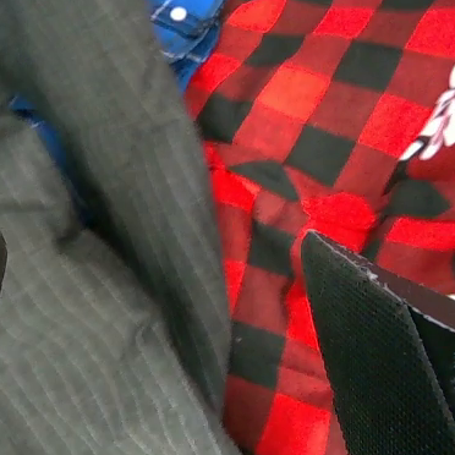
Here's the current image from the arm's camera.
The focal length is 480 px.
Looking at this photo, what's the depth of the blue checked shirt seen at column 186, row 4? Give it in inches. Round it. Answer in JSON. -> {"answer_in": 17}
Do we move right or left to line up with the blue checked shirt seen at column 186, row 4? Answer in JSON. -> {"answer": "right"}
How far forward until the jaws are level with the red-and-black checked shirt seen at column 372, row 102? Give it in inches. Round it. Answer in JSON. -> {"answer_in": 7}
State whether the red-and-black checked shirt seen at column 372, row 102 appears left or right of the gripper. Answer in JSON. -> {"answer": "right"}
